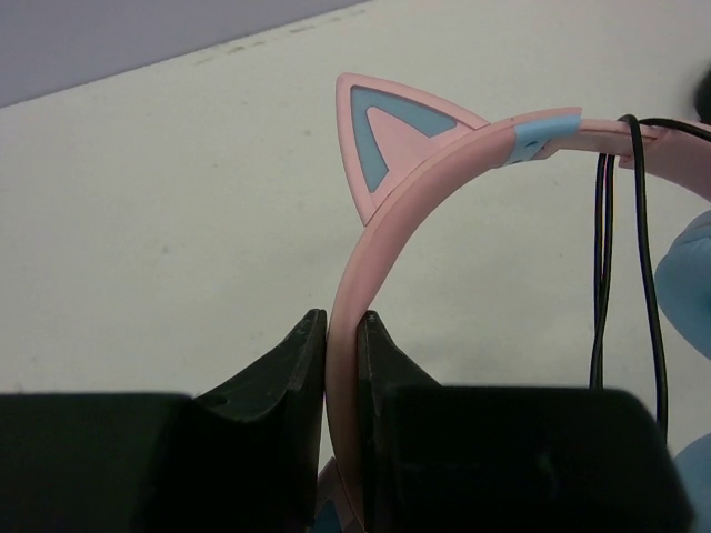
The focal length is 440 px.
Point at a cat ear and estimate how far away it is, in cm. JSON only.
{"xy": [393, 124], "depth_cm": 13.8}
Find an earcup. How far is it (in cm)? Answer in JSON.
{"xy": [682, 280], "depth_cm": 15.8}
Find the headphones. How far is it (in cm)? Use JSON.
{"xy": [413, 147], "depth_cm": 13.6}
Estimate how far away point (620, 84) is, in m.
0.426
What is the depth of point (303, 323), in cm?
12.9
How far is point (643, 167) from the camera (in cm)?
15.0
